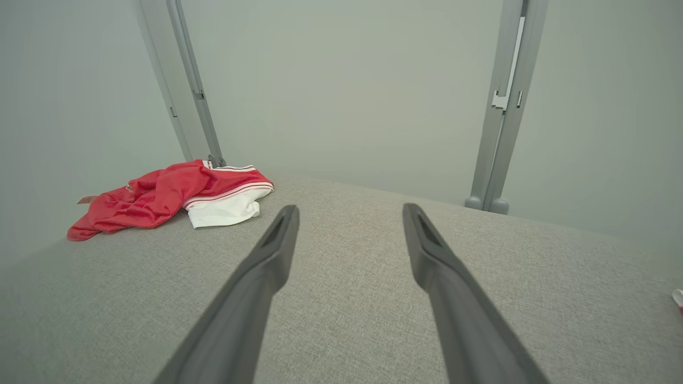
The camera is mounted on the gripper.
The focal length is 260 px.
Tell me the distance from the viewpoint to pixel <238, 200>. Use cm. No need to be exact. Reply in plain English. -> Seen from the camera, pixel <238, 200> lies at a depth of 38 centimetres.
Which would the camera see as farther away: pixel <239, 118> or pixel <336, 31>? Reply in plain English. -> Between pixel <239, 118> and pixel <336, 31>, the object deeper in the scene is pixel <239, 118>.
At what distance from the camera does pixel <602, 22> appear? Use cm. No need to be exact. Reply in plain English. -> Pixel <602, 22> appears at a camera distance of 39 centimetres.
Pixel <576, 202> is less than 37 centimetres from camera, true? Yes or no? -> no
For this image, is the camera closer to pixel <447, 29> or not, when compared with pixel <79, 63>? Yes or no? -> yes
